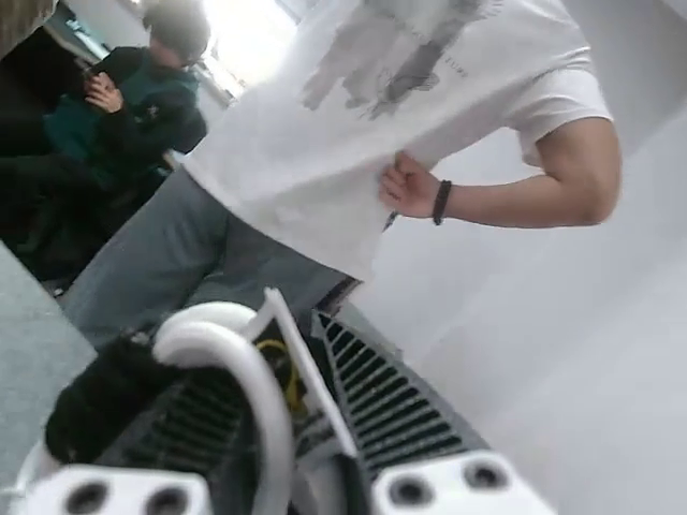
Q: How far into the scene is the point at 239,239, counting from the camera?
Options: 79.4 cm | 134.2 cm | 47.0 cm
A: 79.4 cm
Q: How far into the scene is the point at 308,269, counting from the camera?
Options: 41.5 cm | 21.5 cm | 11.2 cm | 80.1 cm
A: 80.1 cm
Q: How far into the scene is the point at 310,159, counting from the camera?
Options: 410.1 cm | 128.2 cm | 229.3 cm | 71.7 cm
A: 71.7 cm
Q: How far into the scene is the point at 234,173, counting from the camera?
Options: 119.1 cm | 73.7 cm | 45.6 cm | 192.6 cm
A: 73.7 cm
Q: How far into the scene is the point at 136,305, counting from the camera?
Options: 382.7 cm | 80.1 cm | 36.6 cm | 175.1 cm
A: 80.1 cm
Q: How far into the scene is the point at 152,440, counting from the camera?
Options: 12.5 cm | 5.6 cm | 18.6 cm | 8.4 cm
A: 8.4 cm
